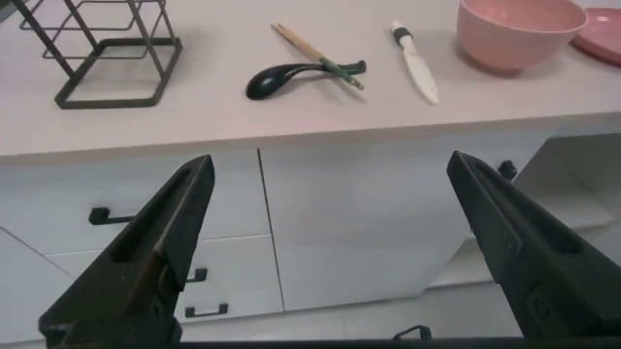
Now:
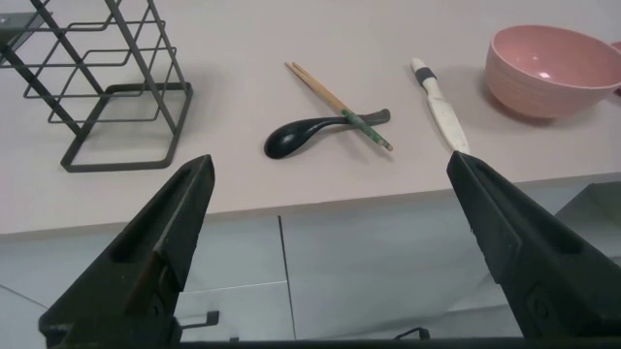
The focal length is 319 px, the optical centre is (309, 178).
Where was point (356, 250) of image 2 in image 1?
[336, 199]
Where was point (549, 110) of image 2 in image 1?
[514, 59]
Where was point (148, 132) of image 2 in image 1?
[139, 78]
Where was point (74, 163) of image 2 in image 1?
[68, 99]
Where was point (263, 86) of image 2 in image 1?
[249, 43]
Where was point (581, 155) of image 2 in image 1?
[544, 102]
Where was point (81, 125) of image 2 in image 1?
[74, 70]
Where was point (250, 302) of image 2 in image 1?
[237, 259]
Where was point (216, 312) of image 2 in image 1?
[204, 270]
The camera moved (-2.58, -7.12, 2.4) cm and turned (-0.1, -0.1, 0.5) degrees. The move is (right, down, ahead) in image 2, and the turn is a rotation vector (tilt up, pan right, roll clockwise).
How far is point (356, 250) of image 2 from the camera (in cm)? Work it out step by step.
Match in image 1: (336, 199)
Lens distortion: small
With the camera's turn undone = (336, 199) rotated by (0.1, 0.1, -0.5) degrees = (337, 198)
Shift in y = 198 - 250 = -52 px
Pixels from centre = 198 - 178 = 20 px
Depth = (focal length · move down - pixels from centre · move ahead) / shift = (319 · (-7.12) - 20 · 2.4) / (-52) = (-2271.28 - 48) / (-52) = -2319.28 / (-52) = 44.6 cm
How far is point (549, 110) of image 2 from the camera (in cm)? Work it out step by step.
Match in image 1: (514, 59)
Lens distortion: small
With the camera's turn undone = (514, 59) rotated by (0.1, 0.1, -0.5) degrees = (514, 56)
Shift in y = 56 - 110 = -54 px
Pixels from centre = 56 - 178 = -122 px
Depth = (focal length · move down - pixels from centre · move ahead) / shift = (319 · (-7.12) - (-122) · 2.4) / (-54) = (-2271.28 - (-292.8)) / (-54) = -1978.48 / (-54) = 36.6 cm
